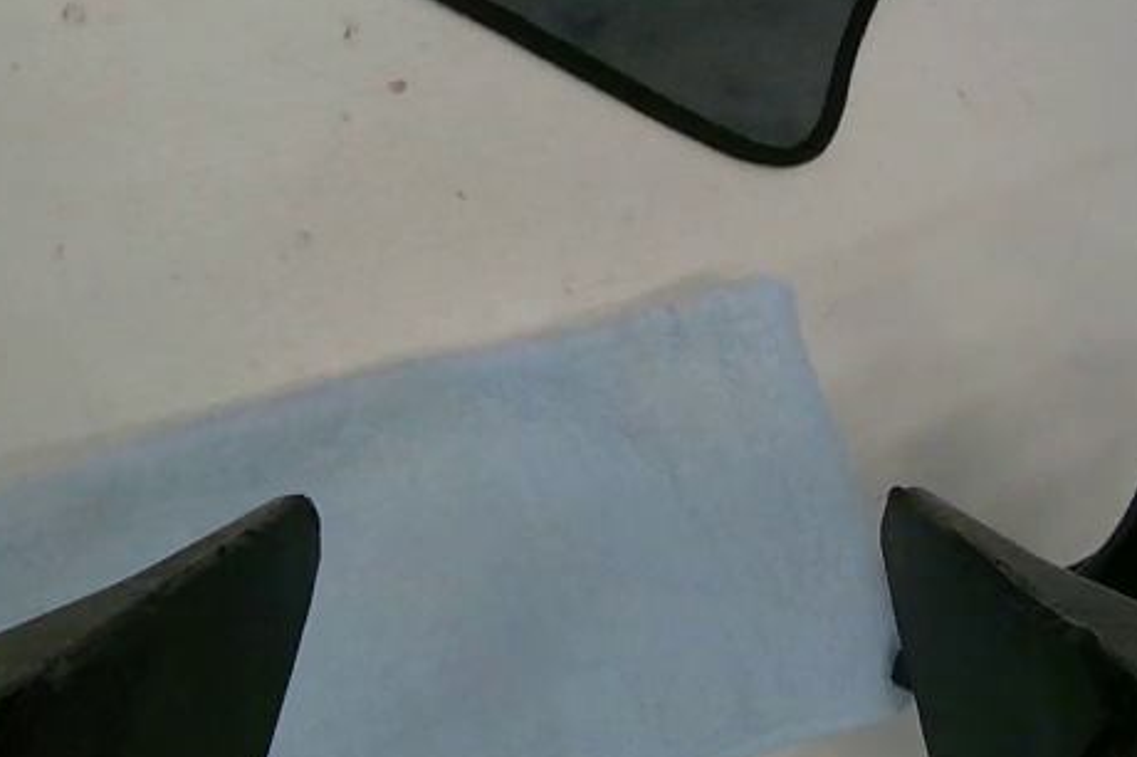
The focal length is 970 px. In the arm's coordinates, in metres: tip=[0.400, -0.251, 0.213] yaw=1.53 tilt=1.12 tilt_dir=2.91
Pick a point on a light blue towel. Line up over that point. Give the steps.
Light blue towel: pixel (599, 587)
Where the gripper would land: (414, 550)
Offset right in the picture ≈ 0.068 m
Offset up in the picture ≈ -0.012 m
Picture right, in the arm's axes = (cos(yaw), sin(yaw)) = (cos(1.53), sin(1.53)) = (0.041, 0.999)
Picture up, in the arm's axes = (-sin(yaw), cos(yaw)) = (-0.999, 0.041)
Move = offset right × picture right + offset up × picture up = 0.068 × (0.041, 0.999) + (-0.012) × (-0.999, 0.041) = (0.015, 0.067) m
Goal = tip + move = (0.400, -0.251) + (0.015, 0.067) = (0.415, -0.184) m
Distance to move = √(0.015² + 0.067²) = 0.069 m
Lined up already (within 0.02 m)? 0.069 ≥ 0.02, so no
